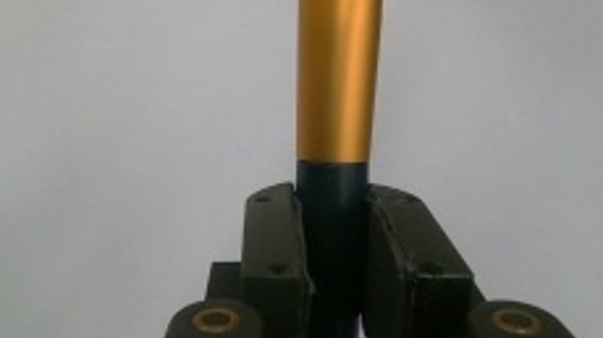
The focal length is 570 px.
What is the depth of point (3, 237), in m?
0.185
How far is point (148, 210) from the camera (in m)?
0.196
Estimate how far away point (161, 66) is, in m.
0.213
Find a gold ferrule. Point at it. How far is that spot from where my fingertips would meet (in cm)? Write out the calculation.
Where the fingertips would meet: pixel (324, 257), depth ≈ 11.2 cm
Gold ferrule: pixel (329, 11), depth ≈ 8.4 cm
Ahead = object depth − fingertip depth = 8.4 − 11.2 = -2.8 cm
Right of the fingertips ≈ -0.2 cm
Down from the fingertips ≈ -3.8 cm
Straight-line distance = √(ahead² + right² + down²) = √((-2.8)² + (-0.2)² + (-3.8)²) = 4.7 cm
